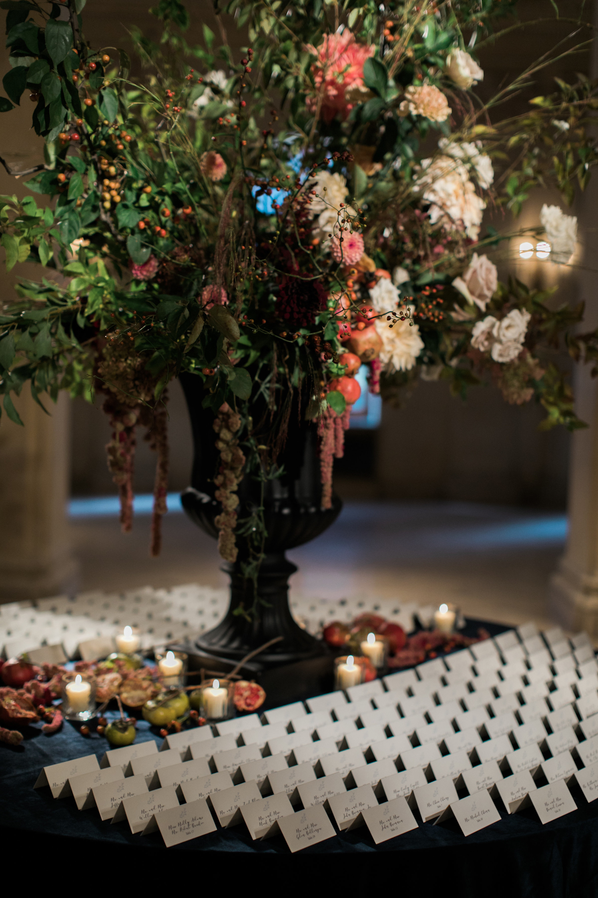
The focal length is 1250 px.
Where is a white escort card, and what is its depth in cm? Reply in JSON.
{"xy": [145, 808], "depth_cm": 169.4}
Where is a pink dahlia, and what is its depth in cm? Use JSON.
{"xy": [338, 74], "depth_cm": 210.7}
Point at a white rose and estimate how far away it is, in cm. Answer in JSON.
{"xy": [478, 281], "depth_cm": 215.8}
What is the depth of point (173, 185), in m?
2.069
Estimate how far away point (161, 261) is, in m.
2.096
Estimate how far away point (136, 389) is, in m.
1.990
